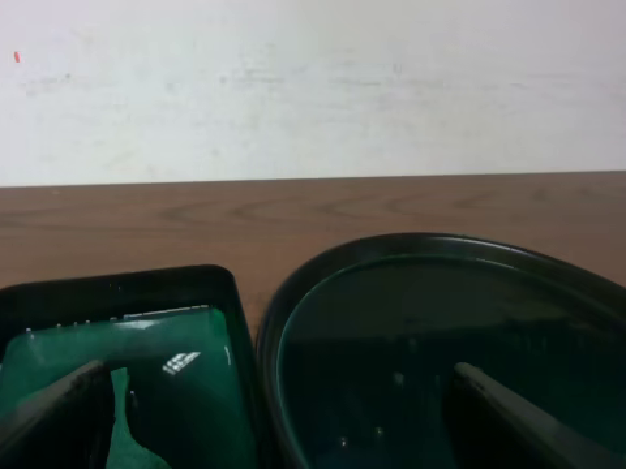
Input: Given 4 centimeters, is point (471, 397) nearer the camera than that? (yes/no)
Output: no
Input: Given 100 centimeters, is point (444, 222) nearer the camera than that? (yes/no)
Output: yes
Input: Given 100 centimeters, is point (80, 164) nearer the camera than that? (yes/no)
Output: yes
Input: Given 100 centimeters, is point (378, 224) nearer the camera than that? (yes/no)
Output: yes
Input: Given 100 centimeters, is point (583, 24) nearer the camera than that? (yes/no)
Output: yes
